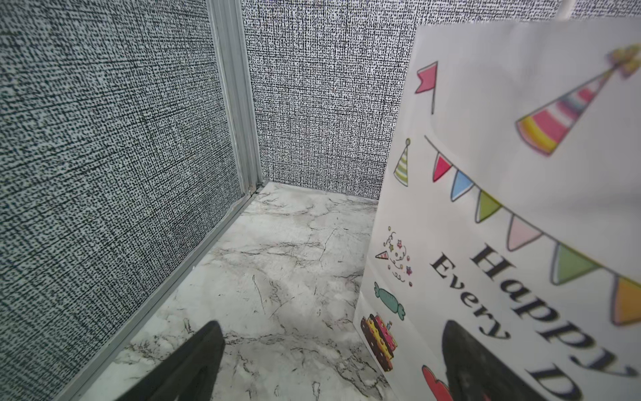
Work out whether the point at (306, 118) or the point at (163, 252) is the more distant one.
Answer:
point at (306, 118)
Is the point at (288, 289) more than 25 in from where the picture was taken?
Answer:
no
How far is the point at (333, 142) from where the picture was taken in inches? Just the number.
Answer:
18.3
Quick one: depth of the point at (176, 275) in inches? Just the number.
Answer:
14.0
